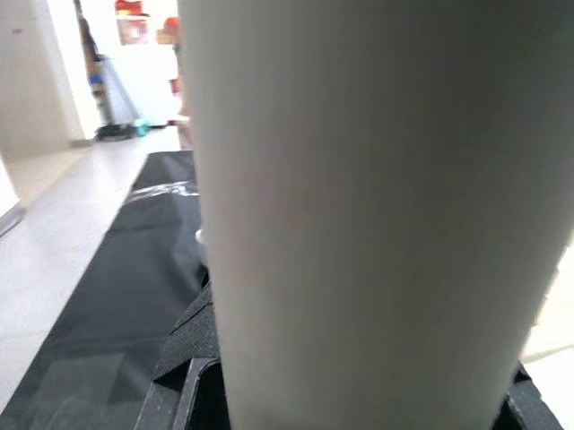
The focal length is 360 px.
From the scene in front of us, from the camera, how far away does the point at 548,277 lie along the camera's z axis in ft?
0.177

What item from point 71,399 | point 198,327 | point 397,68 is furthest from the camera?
point 71,399

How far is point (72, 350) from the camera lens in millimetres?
288

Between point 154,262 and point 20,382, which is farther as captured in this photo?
point 154,262

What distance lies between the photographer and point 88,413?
24.6cm

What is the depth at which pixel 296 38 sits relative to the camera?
0.129ft

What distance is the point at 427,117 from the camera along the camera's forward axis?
0.130ft

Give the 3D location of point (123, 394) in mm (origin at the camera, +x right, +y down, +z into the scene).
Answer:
(-116, 132, 257)

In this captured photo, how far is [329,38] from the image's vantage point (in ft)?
0.125

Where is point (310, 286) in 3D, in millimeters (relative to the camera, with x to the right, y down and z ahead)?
(4, 11, 51)

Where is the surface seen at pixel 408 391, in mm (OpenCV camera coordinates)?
(19, 29, 56)

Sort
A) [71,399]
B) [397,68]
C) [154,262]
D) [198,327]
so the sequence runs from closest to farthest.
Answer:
1. [397,68]
2. [198,327]
3. [71,399]
4. [154,262]

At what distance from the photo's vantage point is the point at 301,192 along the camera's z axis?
0.151 ft

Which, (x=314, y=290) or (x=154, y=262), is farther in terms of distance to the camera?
(x=154, y=262)

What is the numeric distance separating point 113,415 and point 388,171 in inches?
11.04

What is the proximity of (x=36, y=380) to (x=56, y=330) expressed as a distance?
0.154ft

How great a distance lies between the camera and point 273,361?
58mm

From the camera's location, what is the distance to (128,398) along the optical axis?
0.835 ft

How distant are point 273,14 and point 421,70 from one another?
0.017 m

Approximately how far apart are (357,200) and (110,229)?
17.29 inches

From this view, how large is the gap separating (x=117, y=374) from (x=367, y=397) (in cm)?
27.1

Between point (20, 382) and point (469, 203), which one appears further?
point (20, 382)
